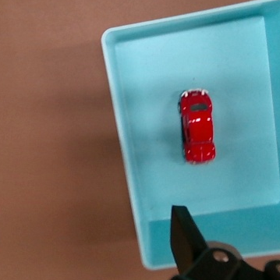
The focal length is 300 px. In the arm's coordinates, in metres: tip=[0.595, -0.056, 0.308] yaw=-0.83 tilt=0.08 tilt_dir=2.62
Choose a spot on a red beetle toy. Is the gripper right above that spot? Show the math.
Red beetle toy: pixel (197, 126)
Spot straight below the gripper: (110, 114)
Offset right in the image ≈ 0.123 m
Offset up in the image ≈ -0.011 m
Image right, in the arm's axes = (cos(yaw), sin(yaw)) = (cos(-0.83), sin(-0.83)) = (0.675, -0.738)
Image up, in the arm's axes = (-sin(yaw), cos(yaw)) = (0.738, 0.675)
Move = offset right × image right + offset up × image up = 0.123 × (0.675, -0.738) + (-0.011) × (0.738, 0.675) = (0.075, -0.098) m
Goal = tip + move = (0.595, -0.056) + (0.075, -0.098) = (0.670, -0.154) m
Distance to move = √(0.075² + (-0.098)²) = 0.123 m
Lined up (within 0.02 m)? 0.123 ≥ 0.02, so no
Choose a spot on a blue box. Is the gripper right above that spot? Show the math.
Blue box: pixel (204, 15)
Spot straight below the gripper: (110, 114)
Offset right in the image ≈ 0.117 m
Offset up in the image ≈ 0.133 m
Image right, in the arm's axes = (cos(yaw), sin(yaw)) = (cos(-0.83), sin(-0.83)) = (0.675, -0.738)
Image up, in the arm's axes = (-sin(yaw), cos(yaw)) = (0.738, 0.675)
Move = offset right × image right + offset up × image up = 0.117 × (0.675, -0.738) + 0.133 × (0.738, 0.675) = (0.177, 0.003) m
Goal = tip + move = (0.595, -0.056) + (0.177, 0.003) = (0.772, -0.053) m
Distance to move = √(0.177² + 0.003²) = 0.177 m
Lined up (within 0.02 m)? 0.177 ≥ 0.02, so no
